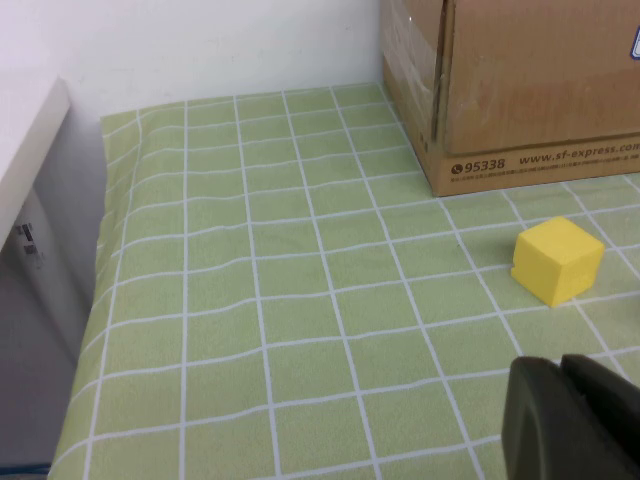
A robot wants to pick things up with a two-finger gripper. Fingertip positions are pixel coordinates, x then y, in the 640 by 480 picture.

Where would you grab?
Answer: [[513, 233], [597, 319]]

